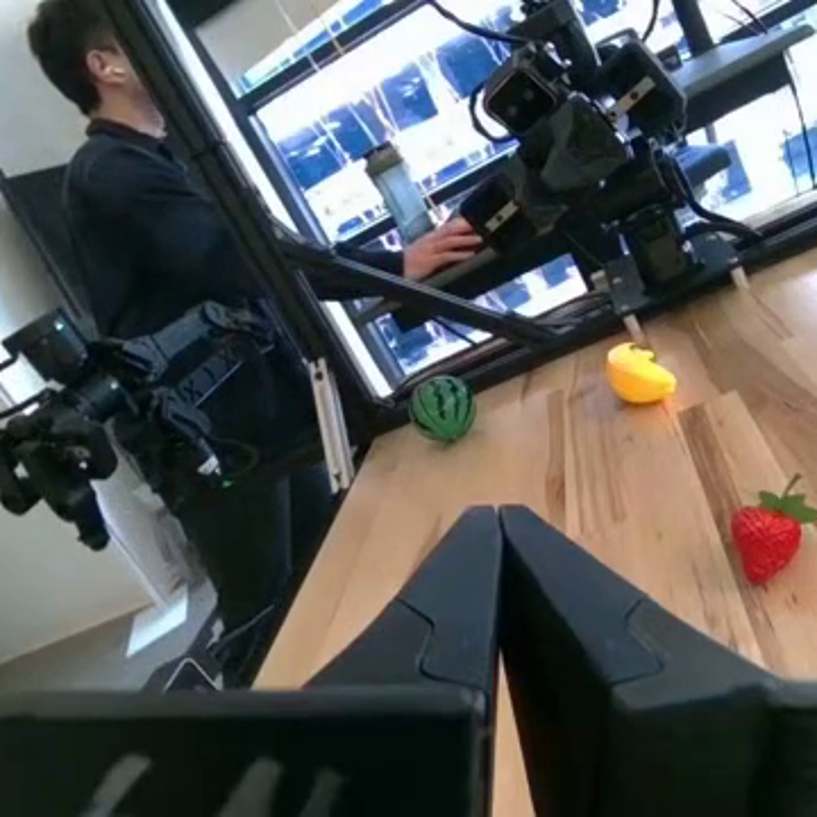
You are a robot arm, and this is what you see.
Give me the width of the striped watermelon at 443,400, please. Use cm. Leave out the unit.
6
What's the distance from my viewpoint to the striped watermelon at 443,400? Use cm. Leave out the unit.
68
